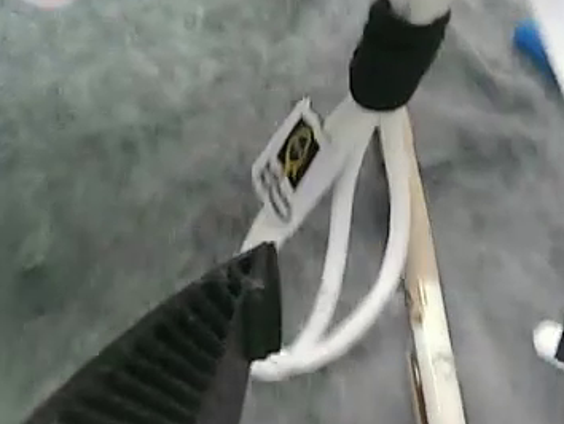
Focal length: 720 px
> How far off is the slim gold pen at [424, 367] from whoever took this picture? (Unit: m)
0.215 m
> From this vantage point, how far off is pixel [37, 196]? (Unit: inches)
8.7 in
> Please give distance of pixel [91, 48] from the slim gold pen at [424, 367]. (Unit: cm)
14.4 cm
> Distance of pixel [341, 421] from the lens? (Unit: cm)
21.3 cm
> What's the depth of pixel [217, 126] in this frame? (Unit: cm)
23.1 cm
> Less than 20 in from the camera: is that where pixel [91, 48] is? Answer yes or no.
Yes
